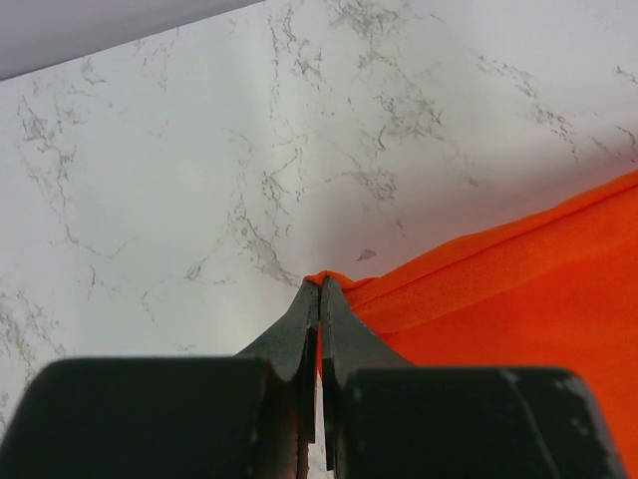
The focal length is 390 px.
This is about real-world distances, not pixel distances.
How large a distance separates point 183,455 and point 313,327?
0.07m

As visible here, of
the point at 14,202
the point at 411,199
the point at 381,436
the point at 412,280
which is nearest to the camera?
the point at 381,436

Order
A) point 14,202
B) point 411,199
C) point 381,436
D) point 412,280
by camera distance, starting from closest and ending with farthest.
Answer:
point 381,436 < point 412,280 < point 411,199 < point 14,202

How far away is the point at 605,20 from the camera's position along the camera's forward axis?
0.22 meters

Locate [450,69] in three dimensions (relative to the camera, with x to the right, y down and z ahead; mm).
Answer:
(75, -103, 232)

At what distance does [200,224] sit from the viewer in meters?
0.25

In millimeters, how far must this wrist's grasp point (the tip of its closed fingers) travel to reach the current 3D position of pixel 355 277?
92

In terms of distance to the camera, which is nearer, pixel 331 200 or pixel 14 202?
pixel 331 200

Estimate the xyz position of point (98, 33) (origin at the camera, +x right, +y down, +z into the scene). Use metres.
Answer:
(-0.150, -0.137, 0.255)

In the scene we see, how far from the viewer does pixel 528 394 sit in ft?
0.10

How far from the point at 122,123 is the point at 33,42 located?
0.07 meters

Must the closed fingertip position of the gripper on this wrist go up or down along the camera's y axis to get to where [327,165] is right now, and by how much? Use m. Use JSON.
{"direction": "up", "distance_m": 0.065}

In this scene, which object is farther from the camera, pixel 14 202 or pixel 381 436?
pixel 14 202

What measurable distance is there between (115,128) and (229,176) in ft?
0.28

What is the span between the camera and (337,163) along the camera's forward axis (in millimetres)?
240

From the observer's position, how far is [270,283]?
0.24m

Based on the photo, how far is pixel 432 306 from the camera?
16.7 cm

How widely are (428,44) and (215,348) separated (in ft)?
0.75

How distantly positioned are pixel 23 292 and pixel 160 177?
12.8cm

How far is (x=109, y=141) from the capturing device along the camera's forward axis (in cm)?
25.9

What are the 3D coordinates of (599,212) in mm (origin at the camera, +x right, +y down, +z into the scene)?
(126, -13, 177)

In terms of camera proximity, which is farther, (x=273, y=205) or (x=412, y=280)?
(x=273, y=205)

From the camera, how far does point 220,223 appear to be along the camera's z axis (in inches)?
9.81

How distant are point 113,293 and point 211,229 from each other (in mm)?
81

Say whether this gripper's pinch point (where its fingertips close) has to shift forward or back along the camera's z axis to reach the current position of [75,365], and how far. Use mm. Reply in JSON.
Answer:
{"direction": "back", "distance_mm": 115}

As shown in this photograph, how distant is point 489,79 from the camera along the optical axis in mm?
229

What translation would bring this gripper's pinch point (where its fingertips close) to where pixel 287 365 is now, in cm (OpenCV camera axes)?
(-0.5, 0.5, -7.7)
